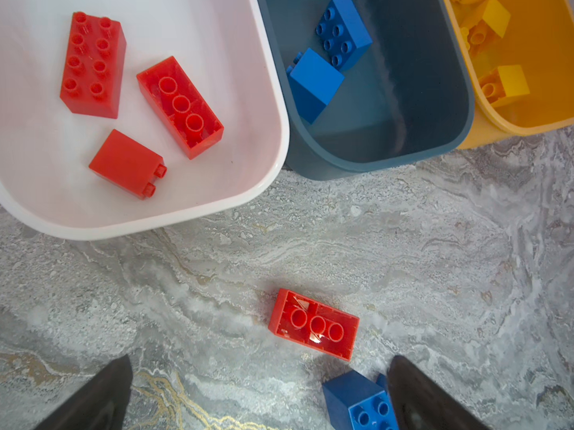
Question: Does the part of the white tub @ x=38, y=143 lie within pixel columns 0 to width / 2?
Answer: Yes

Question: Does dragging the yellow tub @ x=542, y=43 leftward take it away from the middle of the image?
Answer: No

